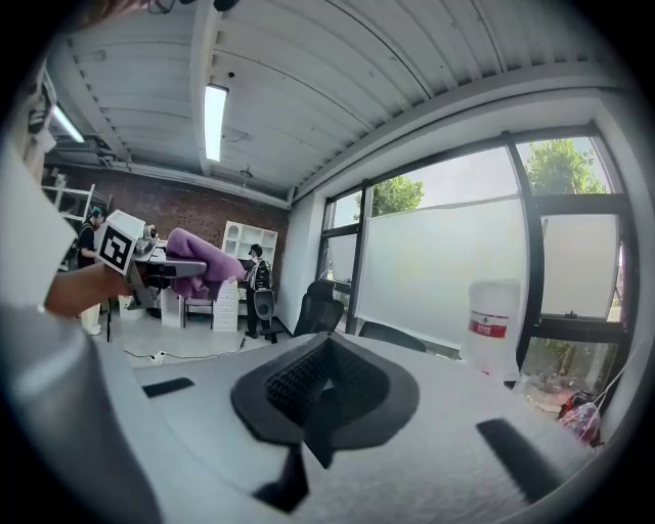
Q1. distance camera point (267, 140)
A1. 1771 mm.

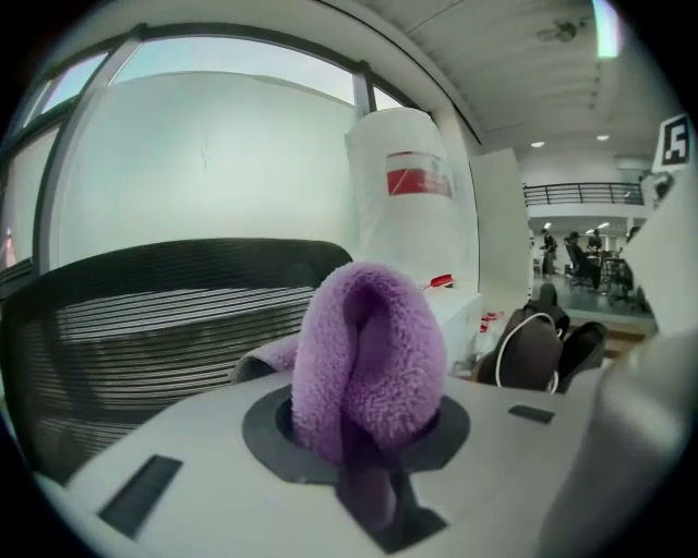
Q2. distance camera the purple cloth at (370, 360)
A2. 76 mm.

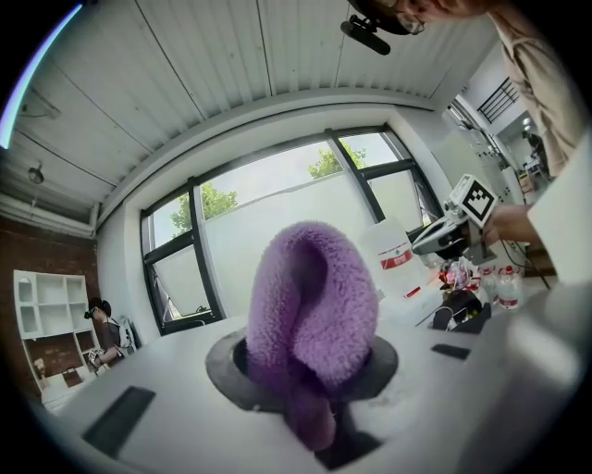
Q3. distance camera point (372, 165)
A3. 1485 mm.

